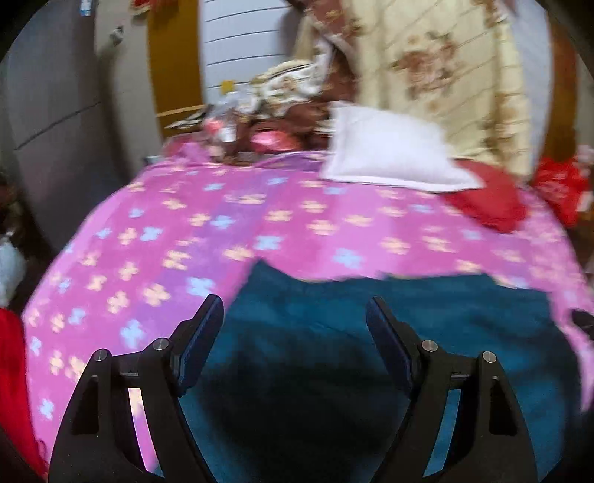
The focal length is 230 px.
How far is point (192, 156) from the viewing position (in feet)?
2.088

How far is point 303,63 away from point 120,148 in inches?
49.41

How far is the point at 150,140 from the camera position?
42.16 inches

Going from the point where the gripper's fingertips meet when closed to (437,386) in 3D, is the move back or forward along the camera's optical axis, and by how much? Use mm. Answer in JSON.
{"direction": "back", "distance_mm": 80}

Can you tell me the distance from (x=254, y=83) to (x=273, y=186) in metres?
0.486

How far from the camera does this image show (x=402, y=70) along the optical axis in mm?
563

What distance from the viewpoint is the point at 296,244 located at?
36.2 centimetres

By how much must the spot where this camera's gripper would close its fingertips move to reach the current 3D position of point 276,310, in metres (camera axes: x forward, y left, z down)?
(0.083, 0.017, 0.030)

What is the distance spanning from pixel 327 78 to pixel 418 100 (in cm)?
34.1

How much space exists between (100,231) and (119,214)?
2.46 inches

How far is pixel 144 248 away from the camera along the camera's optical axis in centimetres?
35.3

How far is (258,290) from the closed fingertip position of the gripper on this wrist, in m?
0.107

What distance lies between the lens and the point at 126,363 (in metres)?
0.060

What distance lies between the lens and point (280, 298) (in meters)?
0.225

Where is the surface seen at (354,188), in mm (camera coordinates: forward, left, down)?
(501, -138, -125)

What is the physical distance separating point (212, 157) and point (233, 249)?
0.469 m

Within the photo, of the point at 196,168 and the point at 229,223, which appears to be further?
the point at 196,168

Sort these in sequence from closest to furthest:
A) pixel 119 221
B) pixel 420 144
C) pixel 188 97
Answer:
pixel 119 221
pixel 420 144
pixel 188 97

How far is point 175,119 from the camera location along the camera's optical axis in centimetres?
94.9

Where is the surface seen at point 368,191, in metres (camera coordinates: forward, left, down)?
(0.494, -0.168, -0.119)

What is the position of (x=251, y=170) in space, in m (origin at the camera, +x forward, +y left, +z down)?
(0.576, 0.112, -0.191)

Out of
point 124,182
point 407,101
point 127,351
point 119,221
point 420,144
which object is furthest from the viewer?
point 124,182

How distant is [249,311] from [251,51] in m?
1.039

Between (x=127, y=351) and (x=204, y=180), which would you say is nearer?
(x=127, y=351)

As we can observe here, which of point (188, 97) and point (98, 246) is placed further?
point (188, 97)

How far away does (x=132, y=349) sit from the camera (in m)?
0.215

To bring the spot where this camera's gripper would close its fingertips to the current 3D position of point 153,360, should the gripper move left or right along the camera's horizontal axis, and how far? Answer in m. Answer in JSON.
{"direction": "left", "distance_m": 0.049}
